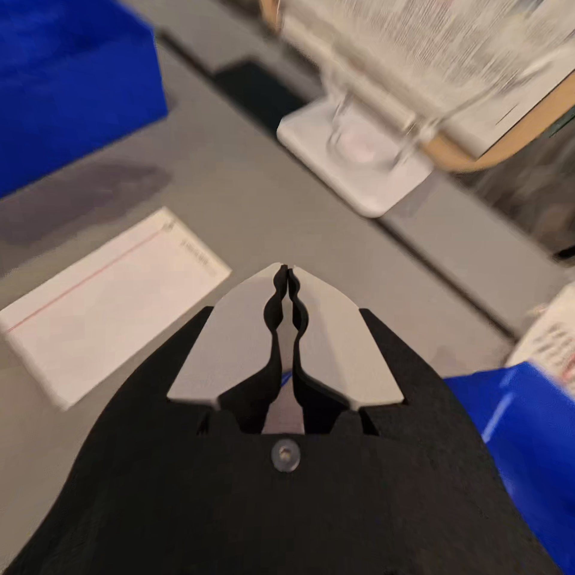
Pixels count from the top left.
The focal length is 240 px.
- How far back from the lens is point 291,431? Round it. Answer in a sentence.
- In camera coordinates, point 291,431 has a depth of 10 inches.
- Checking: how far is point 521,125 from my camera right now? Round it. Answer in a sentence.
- Point 521,125 sits 8 inches from the camera.
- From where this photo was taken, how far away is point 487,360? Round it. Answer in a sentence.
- Point 487,360 is at a depth of 12 inches.
